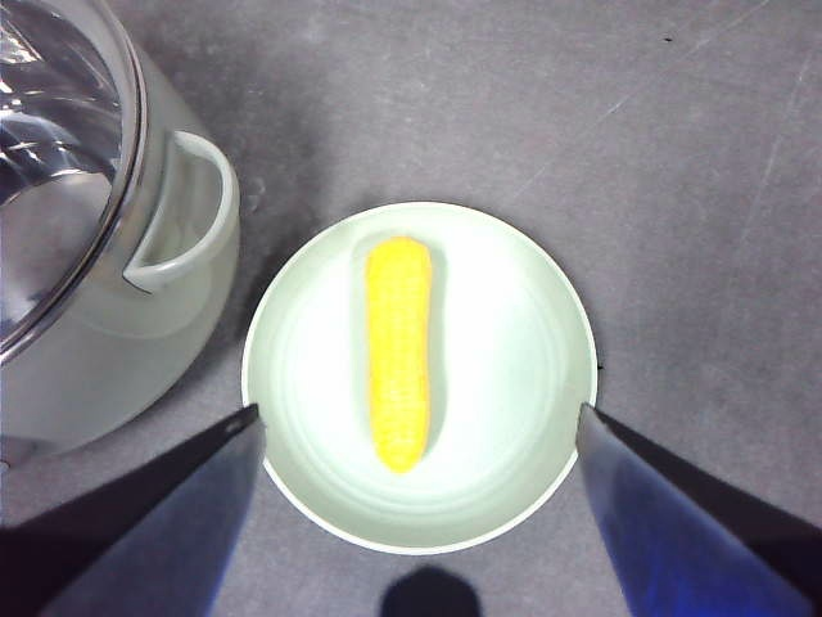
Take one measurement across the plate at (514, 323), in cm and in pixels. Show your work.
Actual size ≈ 20.1 cm
Edge pixels: (367, 210), (476, 544)
Size in pixels = √((476 - 367)² + (544 - 210)²) = 351 px
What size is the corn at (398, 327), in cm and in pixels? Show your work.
Actual size ≈ 13.4 cm
Edge pixels: (398, 237), (398, 473)
Size in pixels = 473 - 237 = 236 px
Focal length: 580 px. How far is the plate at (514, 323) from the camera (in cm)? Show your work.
Depth = focal length · actual size / size in pixels = 580 · 20.1 / 351 = 33.2 cm
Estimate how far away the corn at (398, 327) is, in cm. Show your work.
Depth = focal length · actual size / size in pixels = 580 · 13.4 / 236 = 32.9 cm
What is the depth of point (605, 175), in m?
0.386
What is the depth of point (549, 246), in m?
0.374
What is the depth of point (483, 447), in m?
0.335
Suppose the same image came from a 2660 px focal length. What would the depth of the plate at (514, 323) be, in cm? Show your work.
Depth = focal length · actual size / size in pixels = 2660 · 20.1 / 351 = 152.3 cm
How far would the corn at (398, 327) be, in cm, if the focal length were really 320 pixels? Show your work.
Depth = focal length · actual size / size in pixels = 320 · 13.4 / 236 = 18.2 cm
